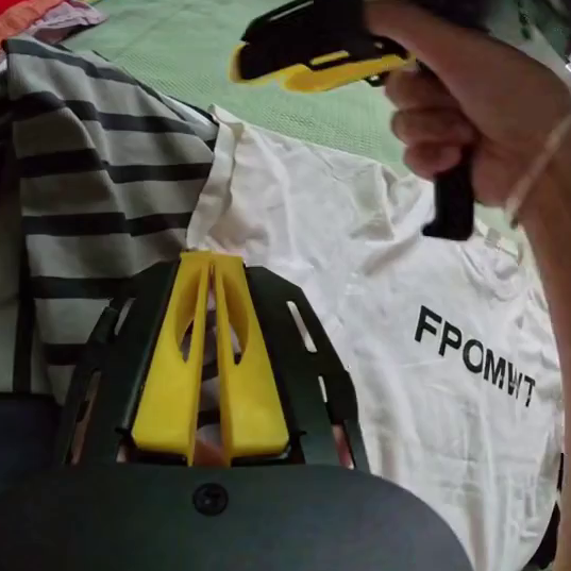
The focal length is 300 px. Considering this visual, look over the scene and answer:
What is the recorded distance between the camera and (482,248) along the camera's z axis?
42.5 centimetres

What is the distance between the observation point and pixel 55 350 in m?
0.123

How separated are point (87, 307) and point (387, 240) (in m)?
0.313

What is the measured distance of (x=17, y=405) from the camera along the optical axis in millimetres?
120

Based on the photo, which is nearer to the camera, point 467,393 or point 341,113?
point 467,393

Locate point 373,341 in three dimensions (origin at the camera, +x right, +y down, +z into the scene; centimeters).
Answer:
(8.9, 5.5, 29.3)

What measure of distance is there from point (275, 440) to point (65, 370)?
0.417 feet

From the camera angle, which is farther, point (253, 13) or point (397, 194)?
point (253, 13)

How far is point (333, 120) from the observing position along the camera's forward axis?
1.312 ft

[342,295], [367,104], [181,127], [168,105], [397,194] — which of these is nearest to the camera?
[181,127]

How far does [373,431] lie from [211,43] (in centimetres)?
60.1

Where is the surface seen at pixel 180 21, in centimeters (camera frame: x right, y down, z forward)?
(-16.8, -50.1, 40.6)

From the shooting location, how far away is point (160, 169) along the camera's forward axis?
17.5 cm

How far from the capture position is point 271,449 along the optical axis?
0.065m

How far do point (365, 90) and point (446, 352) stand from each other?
466mm

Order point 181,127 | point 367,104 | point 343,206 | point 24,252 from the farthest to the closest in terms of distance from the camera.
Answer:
point 367,104
point 343,206
point 181,127
point 24,252

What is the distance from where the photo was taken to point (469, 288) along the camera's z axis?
383mm

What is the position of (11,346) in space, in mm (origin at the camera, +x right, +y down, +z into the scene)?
(-157, 38, 123)

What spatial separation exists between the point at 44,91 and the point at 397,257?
1.167 ft

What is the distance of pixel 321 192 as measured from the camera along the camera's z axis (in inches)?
13.00

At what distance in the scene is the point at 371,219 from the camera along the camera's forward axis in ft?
1.130

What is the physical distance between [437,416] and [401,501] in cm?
30.9
